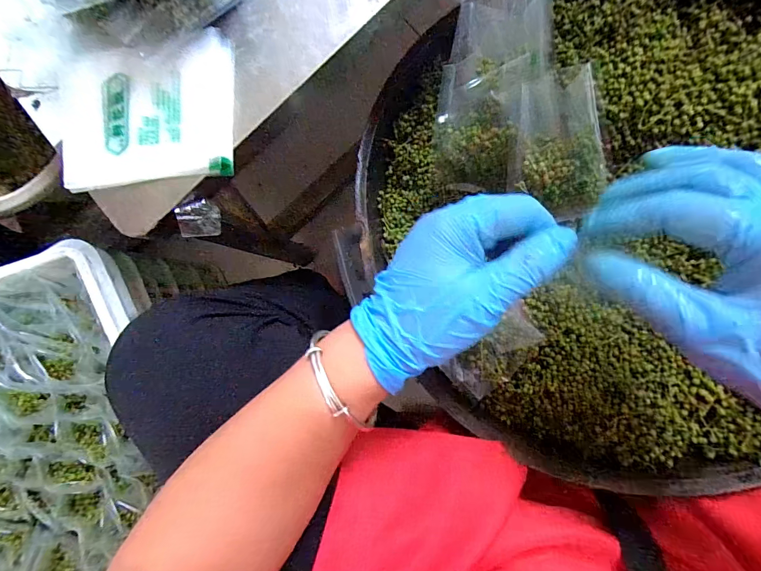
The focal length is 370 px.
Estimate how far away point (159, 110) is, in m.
0.290
